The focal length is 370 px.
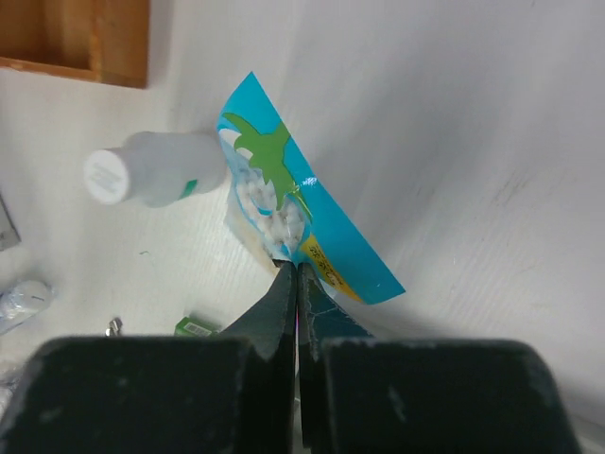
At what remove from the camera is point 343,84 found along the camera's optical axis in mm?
242

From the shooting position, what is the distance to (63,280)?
1.137 feet

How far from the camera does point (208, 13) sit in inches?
9.91

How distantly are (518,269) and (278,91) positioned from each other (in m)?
0.201

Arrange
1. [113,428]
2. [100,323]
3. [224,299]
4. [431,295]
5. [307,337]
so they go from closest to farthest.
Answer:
[113,428] → [307,337] → [431,295] → [224,299] → [100,323]

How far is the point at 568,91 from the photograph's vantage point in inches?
8.35

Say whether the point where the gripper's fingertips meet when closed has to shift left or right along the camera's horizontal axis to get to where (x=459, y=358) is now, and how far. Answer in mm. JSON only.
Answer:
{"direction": "right", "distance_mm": 16}

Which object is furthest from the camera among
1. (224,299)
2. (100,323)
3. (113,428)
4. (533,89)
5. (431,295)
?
(100,323)

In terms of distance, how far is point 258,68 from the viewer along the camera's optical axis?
0.253 metres

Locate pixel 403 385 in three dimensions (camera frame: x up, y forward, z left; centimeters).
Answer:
(-1.4, 3.2, -0.9)

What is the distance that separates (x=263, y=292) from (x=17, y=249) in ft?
0.828

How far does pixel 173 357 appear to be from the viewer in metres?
0.034

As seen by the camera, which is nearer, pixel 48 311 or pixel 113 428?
pixel 113 428

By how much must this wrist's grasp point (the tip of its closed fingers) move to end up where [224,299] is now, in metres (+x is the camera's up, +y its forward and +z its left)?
(-0.042, 0.157, 0.063)

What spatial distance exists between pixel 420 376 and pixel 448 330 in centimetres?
25.8

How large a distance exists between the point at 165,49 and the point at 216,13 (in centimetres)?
4.6

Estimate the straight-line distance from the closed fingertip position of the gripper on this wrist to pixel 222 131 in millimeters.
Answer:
61

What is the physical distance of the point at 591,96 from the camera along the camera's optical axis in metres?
0.210

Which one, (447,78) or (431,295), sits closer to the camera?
(447,78)

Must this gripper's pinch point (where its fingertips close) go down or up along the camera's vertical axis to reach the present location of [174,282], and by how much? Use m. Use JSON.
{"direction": "down", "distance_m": 0.029}

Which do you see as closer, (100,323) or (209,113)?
(209,113)

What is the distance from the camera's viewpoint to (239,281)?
29.8 cm

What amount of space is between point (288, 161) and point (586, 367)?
26.0 centimetres

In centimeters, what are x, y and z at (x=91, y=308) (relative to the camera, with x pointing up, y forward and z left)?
(-7.6, 34.7, 20.0)

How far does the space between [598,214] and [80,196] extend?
386 millimetres

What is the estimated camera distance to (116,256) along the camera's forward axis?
0.324 m

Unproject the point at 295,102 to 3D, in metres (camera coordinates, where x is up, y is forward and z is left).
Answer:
(0.086, 0.252, 0.005)
